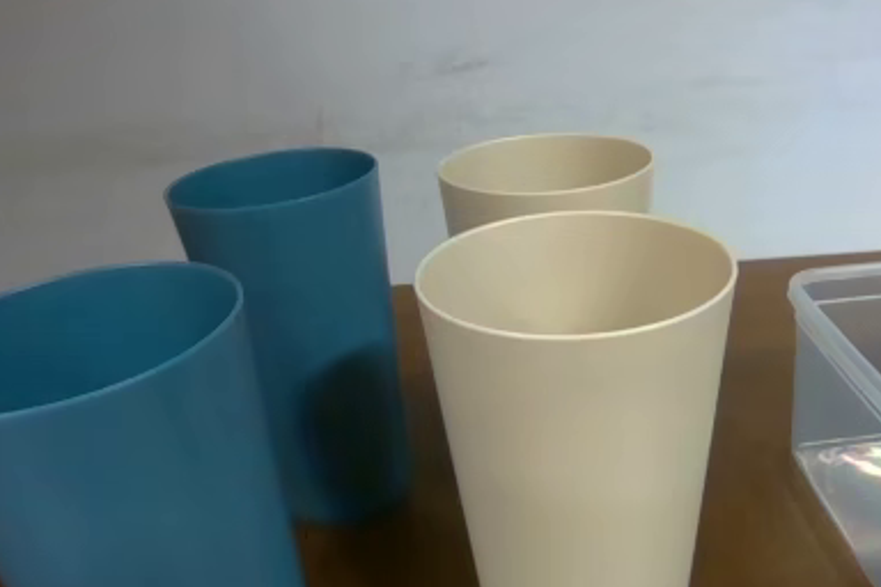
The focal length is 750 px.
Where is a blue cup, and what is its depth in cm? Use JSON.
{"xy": [278, 212], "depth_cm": 28.2}
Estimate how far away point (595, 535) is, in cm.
21.0
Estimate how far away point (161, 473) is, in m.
0.182
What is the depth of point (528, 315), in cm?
25.8
